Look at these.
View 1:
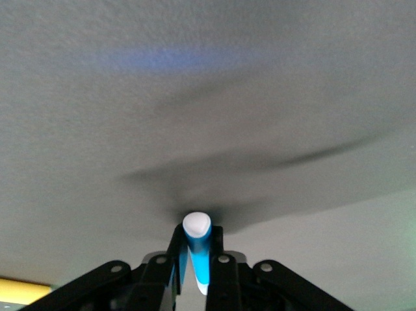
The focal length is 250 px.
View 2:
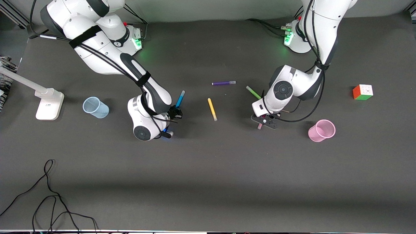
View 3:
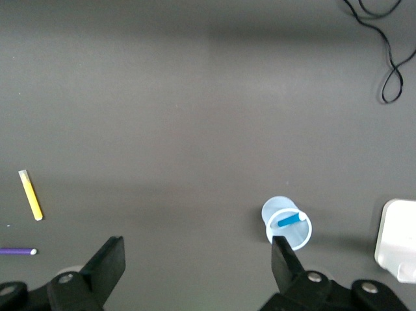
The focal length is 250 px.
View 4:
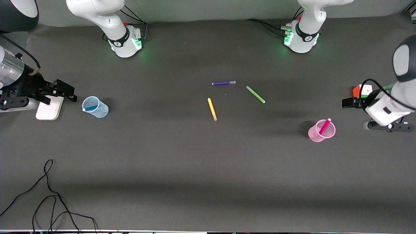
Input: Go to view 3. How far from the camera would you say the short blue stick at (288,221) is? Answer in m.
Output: 0.526 m
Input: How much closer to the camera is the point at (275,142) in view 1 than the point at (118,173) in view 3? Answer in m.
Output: 0.502 m
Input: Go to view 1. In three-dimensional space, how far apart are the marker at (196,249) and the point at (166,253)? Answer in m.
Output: 0.020 m
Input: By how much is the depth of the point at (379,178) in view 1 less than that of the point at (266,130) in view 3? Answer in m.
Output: 0.441 m
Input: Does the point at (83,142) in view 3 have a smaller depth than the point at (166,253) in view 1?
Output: nope
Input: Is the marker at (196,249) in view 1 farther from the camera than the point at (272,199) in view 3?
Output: nope
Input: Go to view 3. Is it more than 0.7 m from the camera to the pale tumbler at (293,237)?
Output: nope
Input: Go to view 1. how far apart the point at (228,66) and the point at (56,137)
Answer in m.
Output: 0.070 m
